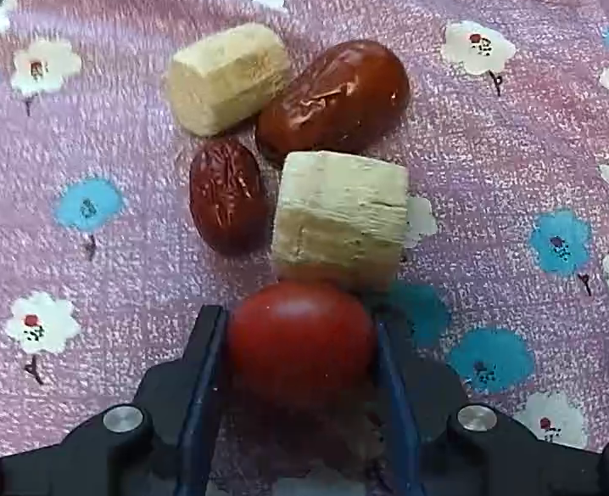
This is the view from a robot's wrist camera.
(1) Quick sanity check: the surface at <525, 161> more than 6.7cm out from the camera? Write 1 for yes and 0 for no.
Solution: 1
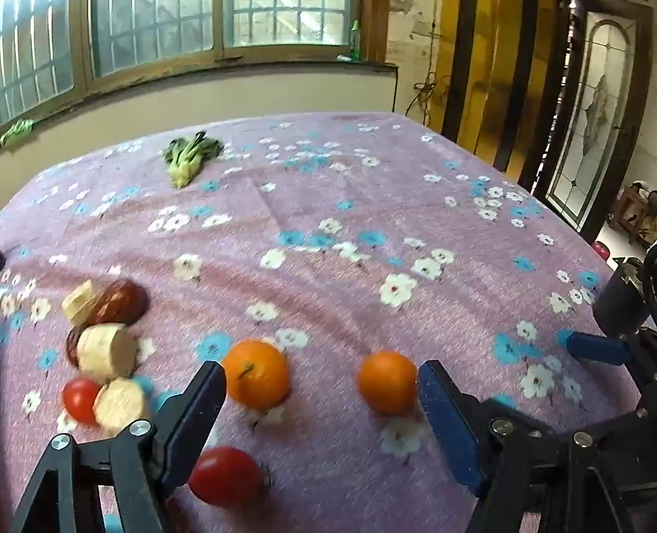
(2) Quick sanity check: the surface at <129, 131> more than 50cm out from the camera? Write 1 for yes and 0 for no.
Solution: 1
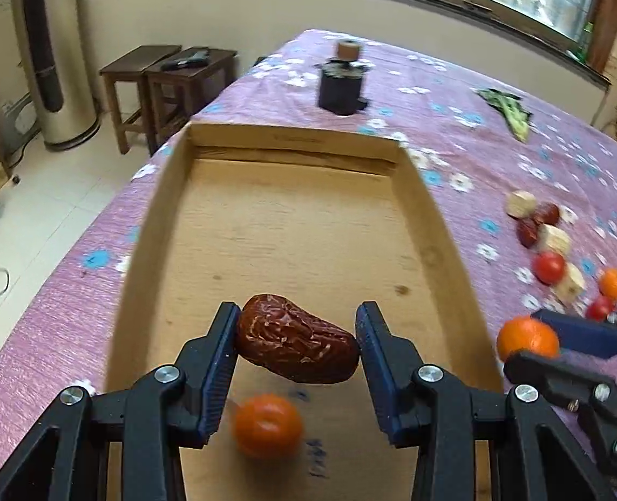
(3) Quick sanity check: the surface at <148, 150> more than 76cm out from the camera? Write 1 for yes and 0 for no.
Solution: 1
